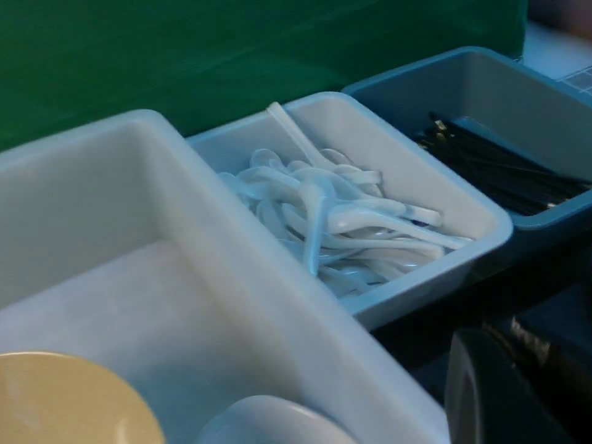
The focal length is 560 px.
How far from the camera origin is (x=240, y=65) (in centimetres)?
61.8

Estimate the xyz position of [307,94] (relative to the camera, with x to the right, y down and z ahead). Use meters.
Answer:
(0.014, -0.156, 0.684)

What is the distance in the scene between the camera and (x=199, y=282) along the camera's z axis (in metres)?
0.584

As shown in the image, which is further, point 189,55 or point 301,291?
point 189,55

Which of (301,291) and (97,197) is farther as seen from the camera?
(97,197)

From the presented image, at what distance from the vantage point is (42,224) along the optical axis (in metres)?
0.548

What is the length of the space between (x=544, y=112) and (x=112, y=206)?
0.513 metres

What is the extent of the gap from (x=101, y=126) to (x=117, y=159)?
35 mm

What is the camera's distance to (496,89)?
0.734m

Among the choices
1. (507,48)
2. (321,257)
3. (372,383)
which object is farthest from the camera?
(507,48)

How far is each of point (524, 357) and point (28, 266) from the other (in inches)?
22.06

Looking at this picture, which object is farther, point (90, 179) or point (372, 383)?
point (90, 179)

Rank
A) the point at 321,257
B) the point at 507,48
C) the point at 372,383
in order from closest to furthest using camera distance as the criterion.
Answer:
the point at 372,383 → the point at 321,257 → the point at 507,48

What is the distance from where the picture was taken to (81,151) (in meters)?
0.532

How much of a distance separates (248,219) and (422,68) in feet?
1.285

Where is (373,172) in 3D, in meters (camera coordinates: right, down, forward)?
(0.085, -0.055, 0.613)

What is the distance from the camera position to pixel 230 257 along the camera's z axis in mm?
465

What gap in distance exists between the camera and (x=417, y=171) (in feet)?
1.852

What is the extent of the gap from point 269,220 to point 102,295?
0.639 feet

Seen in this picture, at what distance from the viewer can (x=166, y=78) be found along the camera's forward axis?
585mm

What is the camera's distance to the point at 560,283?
1.816 ft

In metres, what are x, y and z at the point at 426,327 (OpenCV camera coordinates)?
(0.123, 0.099, 0.525)

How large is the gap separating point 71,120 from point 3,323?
0.712ft
